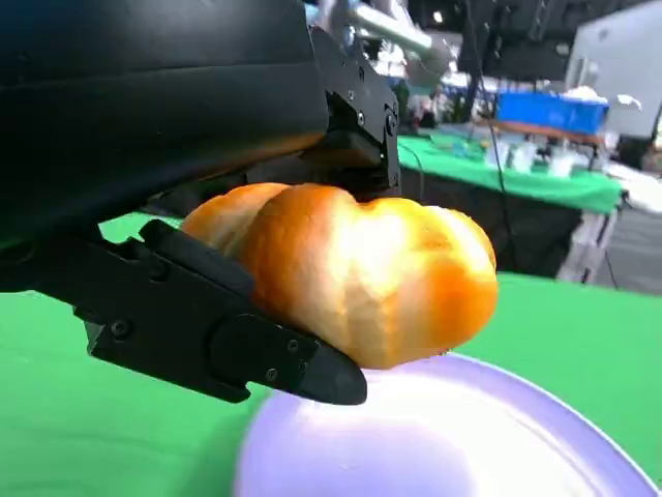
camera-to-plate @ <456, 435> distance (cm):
23.1
